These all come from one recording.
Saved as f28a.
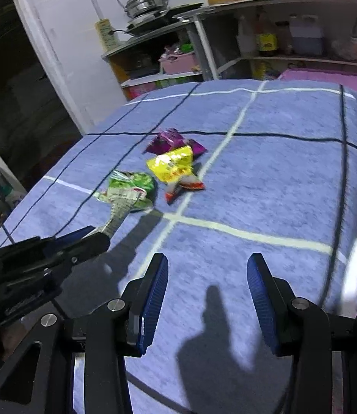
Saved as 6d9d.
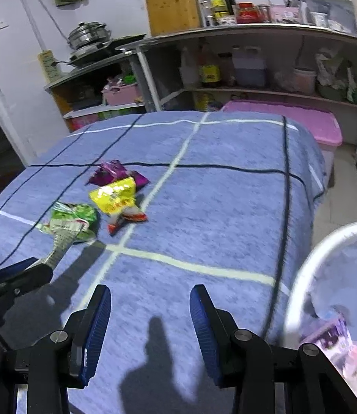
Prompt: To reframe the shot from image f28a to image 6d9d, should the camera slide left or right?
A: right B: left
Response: A

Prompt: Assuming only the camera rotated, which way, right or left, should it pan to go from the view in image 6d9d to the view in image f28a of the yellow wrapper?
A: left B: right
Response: A

